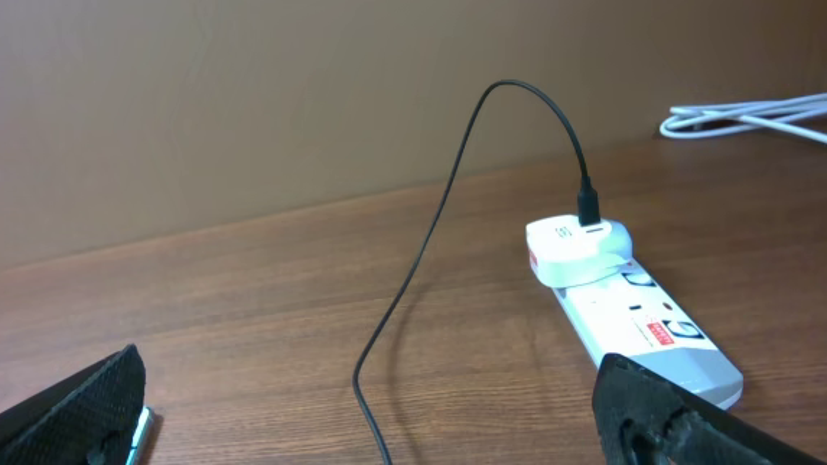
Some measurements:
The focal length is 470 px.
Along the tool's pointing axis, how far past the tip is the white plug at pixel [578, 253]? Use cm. 21.6 cm
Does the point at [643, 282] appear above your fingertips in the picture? yes
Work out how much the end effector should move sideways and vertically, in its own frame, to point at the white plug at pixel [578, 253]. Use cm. right 14.6 cm; down 9.8 cm
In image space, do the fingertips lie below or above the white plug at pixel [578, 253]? below
